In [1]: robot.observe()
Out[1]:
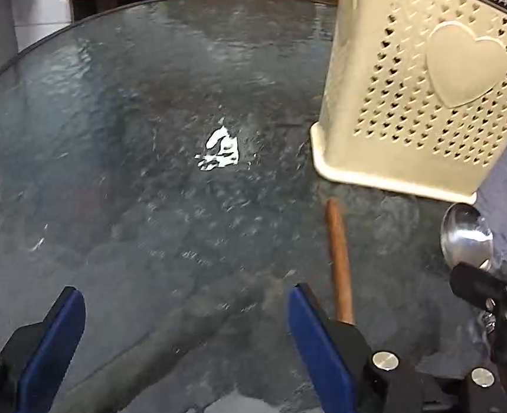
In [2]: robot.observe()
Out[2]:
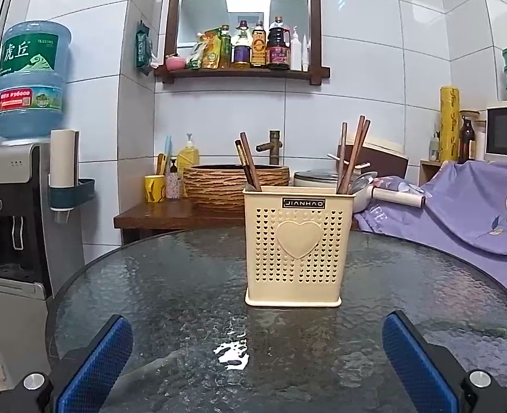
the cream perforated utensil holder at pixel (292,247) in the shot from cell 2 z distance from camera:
39 cm.
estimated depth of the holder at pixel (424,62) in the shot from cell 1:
17 cm.
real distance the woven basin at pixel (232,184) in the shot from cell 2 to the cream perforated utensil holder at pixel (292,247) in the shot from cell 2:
61 cm.
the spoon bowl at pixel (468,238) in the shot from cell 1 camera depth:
19 cm.
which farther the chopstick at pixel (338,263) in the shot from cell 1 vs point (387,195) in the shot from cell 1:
Point (387,195) in the shot from cell 1.
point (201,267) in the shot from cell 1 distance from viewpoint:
18 cm.
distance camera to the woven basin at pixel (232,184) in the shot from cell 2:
98 cm.
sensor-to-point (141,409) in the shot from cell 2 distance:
21 cm.
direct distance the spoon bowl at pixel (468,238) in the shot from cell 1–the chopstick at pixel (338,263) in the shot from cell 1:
9 cm.
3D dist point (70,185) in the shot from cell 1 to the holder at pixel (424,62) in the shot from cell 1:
22 cm.
